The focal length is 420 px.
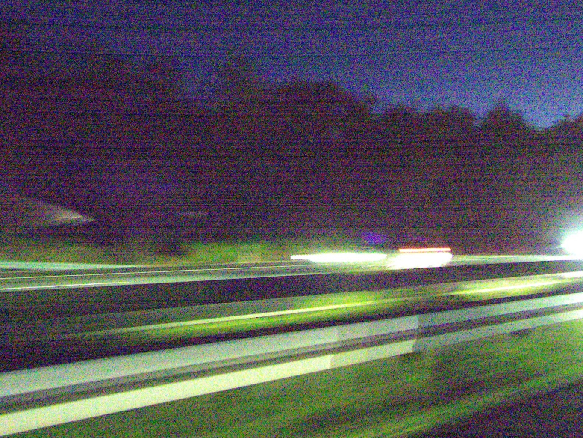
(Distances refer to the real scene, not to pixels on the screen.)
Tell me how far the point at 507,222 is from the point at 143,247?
4176 centimetres

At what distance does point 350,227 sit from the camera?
3627 cm

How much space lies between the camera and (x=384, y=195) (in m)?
38.1

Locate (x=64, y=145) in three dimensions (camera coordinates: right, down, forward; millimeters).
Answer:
(-14378, -4499, 25496)

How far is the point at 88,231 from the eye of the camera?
24174mm

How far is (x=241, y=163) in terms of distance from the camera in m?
29.7

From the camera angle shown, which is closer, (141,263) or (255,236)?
(141,263)

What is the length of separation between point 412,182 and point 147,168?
24.4 metres

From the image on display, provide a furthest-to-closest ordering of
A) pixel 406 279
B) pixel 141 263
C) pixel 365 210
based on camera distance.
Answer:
1. pixel 365 210
2. pixel 141 263
3. pixel 406 279

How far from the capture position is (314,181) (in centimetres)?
3515

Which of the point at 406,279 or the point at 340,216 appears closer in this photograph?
the point at 406,279

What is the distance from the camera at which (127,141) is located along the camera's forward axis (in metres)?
25.2

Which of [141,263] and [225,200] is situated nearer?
[141,263]

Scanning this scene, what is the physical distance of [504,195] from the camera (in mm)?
48945

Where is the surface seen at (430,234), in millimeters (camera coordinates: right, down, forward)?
(12472, 1412, 39654)

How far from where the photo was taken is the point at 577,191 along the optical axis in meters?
59.1

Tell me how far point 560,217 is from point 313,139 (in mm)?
37434

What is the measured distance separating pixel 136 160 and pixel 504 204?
1600 inches

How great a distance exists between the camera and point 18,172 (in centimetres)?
2249

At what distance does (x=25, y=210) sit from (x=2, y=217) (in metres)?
2.00

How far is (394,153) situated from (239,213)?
16.6 m

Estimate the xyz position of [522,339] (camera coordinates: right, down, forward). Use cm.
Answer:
(300, 153, 582)

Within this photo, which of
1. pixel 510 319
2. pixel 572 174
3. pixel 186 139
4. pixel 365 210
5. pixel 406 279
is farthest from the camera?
pixel 572 174
